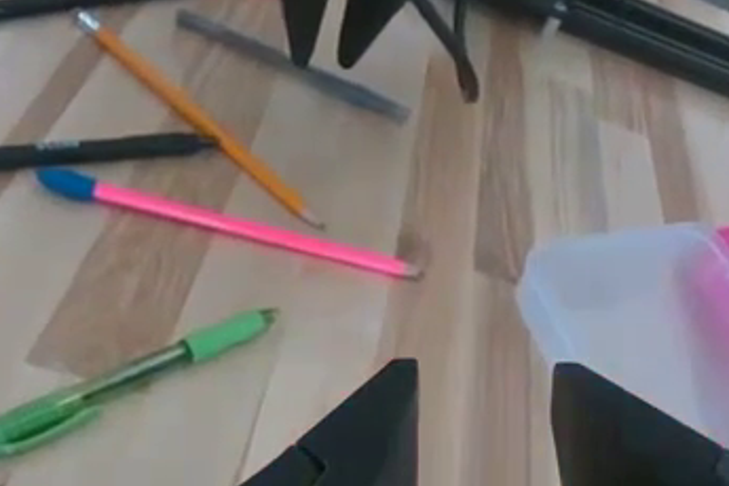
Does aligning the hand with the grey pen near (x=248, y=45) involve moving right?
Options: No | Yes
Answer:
No
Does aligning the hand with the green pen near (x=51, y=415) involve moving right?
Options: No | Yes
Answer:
No
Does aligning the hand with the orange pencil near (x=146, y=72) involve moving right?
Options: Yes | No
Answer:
No
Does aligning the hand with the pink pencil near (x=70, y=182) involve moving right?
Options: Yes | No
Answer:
No
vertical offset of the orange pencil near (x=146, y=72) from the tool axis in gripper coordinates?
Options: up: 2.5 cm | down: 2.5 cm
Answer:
up: 2.5 cm
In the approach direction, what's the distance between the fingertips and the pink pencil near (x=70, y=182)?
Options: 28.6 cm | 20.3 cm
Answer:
20.3 cm
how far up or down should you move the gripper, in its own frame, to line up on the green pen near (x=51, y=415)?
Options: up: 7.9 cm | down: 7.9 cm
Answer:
down: 7.9 cm
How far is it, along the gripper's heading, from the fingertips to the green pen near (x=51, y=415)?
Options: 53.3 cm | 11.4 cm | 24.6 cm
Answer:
11.4 cm
